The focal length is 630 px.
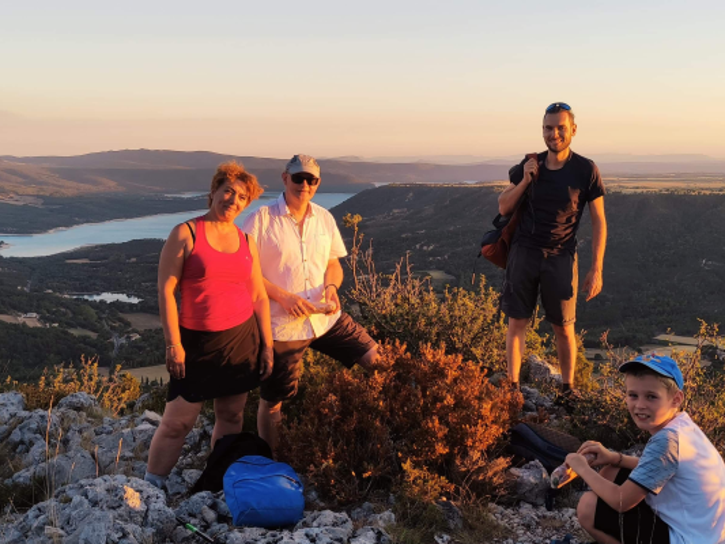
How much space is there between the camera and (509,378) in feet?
13.2

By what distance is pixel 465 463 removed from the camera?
3.06 m

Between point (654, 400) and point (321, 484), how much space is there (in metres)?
1.65

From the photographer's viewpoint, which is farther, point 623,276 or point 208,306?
point 623,276

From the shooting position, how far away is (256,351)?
10.5 ft

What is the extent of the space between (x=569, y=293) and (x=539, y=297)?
561 mm

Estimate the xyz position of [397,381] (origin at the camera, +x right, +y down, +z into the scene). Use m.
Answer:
(0.20, 0.61, 3.49)

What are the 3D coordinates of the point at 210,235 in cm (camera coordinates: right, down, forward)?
(-74, -17, 302)

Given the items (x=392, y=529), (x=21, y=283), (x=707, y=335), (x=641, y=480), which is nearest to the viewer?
(x=641, y=480)

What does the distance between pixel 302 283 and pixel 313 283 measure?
61 millimetres

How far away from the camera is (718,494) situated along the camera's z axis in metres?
2.21

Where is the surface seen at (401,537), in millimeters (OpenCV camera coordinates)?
(161, 1088, 2561)

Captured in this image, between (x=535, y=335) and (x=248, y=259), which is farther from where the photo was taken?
(x=535, y=335)

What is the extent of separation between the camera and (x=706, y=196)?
6371cm

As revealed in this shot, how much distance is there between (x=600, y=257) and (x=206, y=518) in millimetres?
2665

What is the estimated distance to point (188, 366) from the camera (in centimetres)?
309

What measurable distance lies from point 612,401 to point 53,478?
327cm

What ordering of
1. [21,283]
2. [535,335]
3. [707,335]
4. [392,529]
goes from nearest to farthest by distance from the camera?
[392,529] < [707,335] < [535,335] < [21,283]

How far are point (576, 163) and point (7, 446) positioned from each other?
14.0 ft

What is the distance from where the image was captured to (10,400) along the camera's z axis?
5.26 meters

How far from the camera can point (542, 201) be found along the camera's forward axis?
12.2 feet

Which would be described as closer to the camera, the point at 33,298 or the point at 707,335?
the point at 707,335

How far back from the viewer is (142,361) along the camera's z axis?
2603 centimetres
